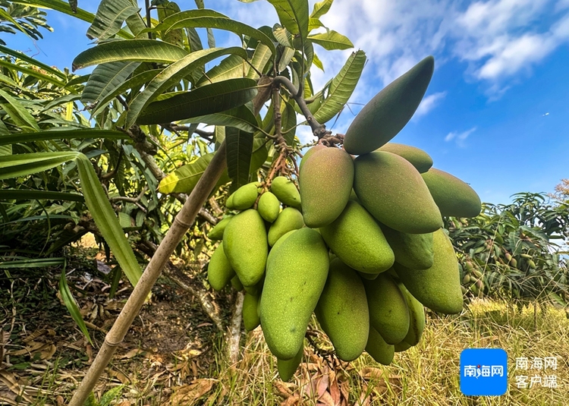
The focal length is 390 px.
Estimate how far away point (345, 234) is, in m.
0.398
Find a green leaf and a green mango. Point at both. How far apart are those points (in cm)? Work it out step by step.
Green leaf: pixel (174, 78), depth ~ 48.1 cm
Green mango: pixel (293, 290), depth ~ 39.0 cm
Gap in the image plane ~ 28.0 cm
Depth gap = 48.1 - 39.0 = 9.1 cm
Distance = sqrt(gap in the image plane**2 + depth gap**2) = sqrt(28.0**2 + 9.1**2) = 29.4 cm
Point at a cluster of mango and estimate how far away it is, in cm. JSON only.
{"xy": [350, 239], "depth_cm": 39.3}
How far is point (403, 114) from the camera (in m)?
0.364
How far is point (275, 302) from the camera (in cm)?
39.3
